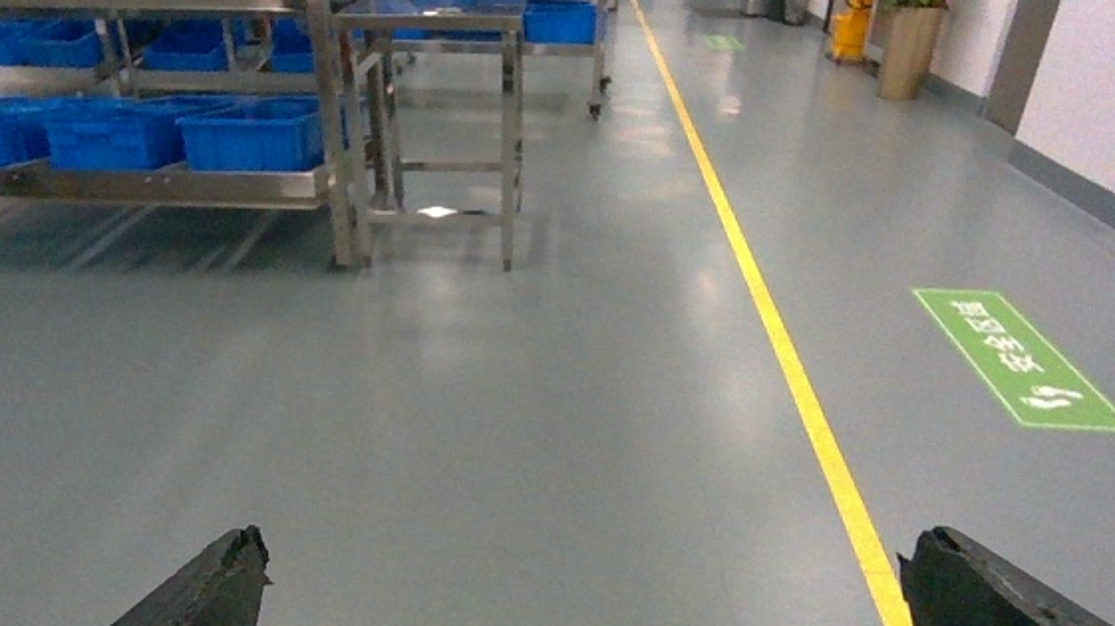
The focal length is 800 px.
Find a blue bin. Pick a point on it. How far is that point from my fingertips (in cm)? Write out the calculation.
Where the fingertips would meet: at (577, 552), depth ≈ 10.1 cm
Blue bin: at (271, 134), depth ≈ 229.1 cm
Ahead = object depth - fingertip depth = 229.1 - 10.1 = 219.0 cm
Right of the fingertips ≈ -68.3 cm
Down from the fingertips ≈ -70.6 cm
Distance = √(ahead² + right² + down²) = √(219.0² + (-68.3)² + (-70.6)²) = 240.0 cm
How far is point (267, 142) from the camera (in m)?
2.304
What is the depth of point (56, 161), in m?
2.416
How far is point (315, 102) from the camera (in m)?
2.751
